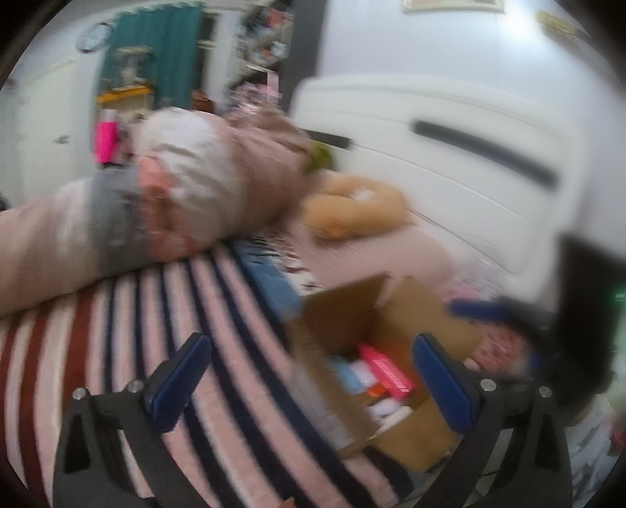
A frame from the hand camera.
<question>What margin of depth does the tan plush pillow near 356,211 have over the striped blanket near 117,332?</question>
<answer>The tan plush pillow near 356,211 is farther by 21.4 cm.</answer>
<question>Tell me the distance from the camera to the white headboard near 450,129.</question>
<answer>Depth: 58.6 cm.</answer>
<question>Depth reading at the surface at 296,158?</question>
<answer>Approximately 64.7 cm.</answer>
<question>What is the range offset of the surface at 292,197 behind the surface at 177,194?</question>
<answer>22.3 cm, approximately.</answer>
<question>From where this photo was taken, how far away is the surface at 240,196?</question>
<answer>Around 54.3 cm.</answer>
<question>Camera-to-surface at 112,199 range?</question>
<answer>I'd say 38.6 cm.</answer>
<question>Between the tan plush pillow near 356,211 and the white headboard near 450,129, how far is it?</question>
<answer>approx 45.8 cm</answer>
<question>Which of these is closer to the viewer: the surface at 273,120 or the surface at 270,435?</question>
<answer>Pretty sure it's the surface at 270,435.</answer>
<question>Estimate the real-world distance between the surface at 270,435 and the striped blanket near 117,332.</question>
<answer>That's roughly 34.7 cm.</answer>
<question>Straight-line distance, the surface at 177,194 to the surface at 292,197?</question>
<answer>They're about 33.0 cm apart.</answer>
